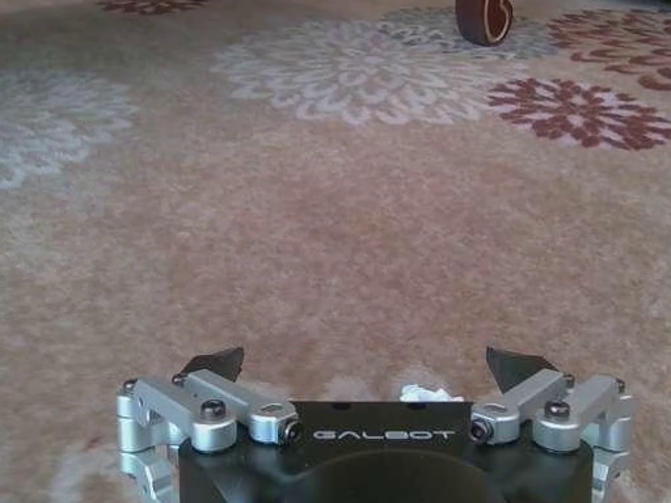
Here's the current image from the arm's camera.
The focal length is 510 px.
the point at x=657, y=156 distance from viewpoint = 21 inches
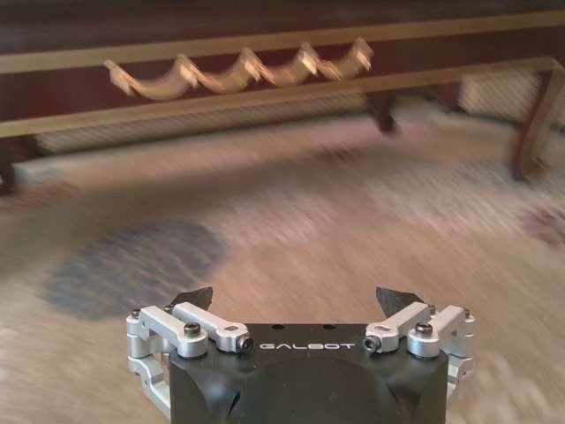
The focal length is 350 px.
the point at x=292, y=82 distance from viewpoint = 26 inches
